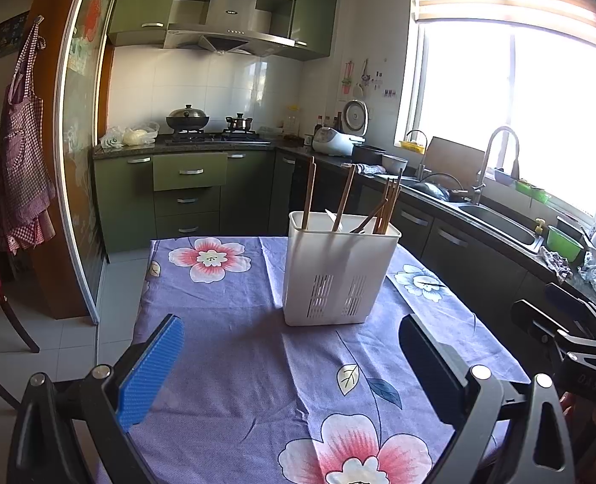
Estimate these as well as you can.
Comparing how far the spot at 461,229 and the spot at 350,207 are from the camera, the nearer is the spot at 461,229.
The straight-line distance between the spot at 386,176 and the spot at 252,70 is 163 cm.
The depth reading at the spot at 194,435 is 20 cm.
